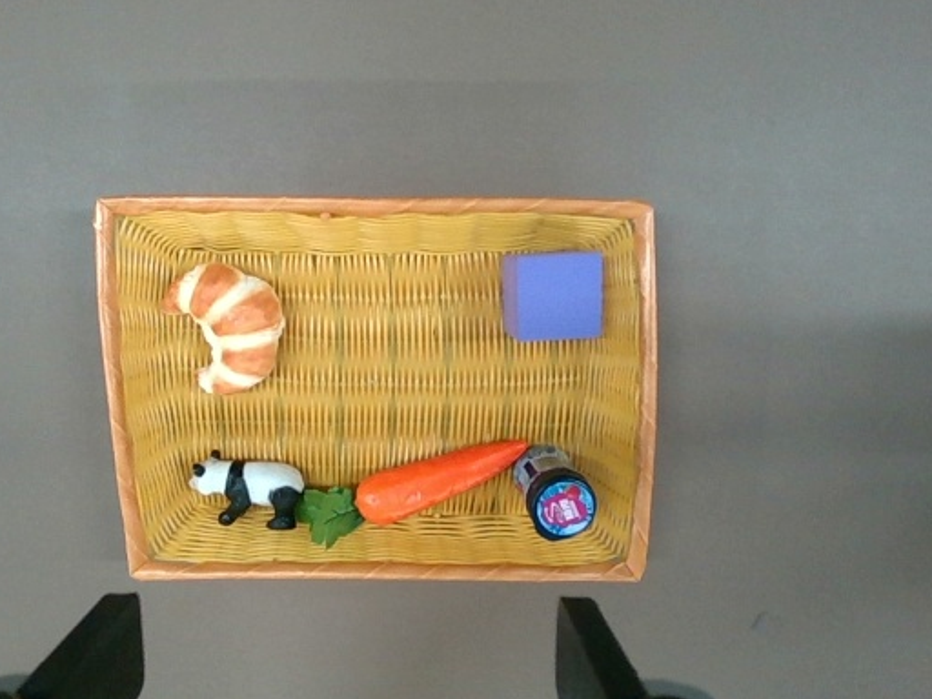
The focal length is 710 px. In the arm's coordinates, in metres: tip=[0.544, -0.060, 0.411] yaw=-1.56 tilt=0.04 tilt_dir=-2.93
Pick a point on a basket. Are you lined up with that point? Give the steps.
Basket: at (401, 368)
Going straight down, the gripper lands at: (377, 386)
Offset right in the picture ≈ 0.020 m
Offset up in the picture ≈ 0.014 m
Picture right, in the arm's axes = (cos(yaw), sin(yaw)) = (cos(-1.56), sin(-1.56)) = (0.011, -1.000)
Picture up, in the arm's axes = (-sin(yaw), cos(yaw)) = (1.000, 0.011)
Move = offset right * picture right + offset up * picture up = 0.020 * (0.011, -1.000) + 0.014 * (1.000, 0.011) = (0.014, -0.020) m
New position = tip + move = (0.544, -0.060) + (0.014, -0.020) = (0.558, -0.080) m
Distance to move = sqrt(0.014^2 + (-0.020)^2) = 0.024 m
Lined up (within 0.02 m)? 0.024 >= 0.02, so no
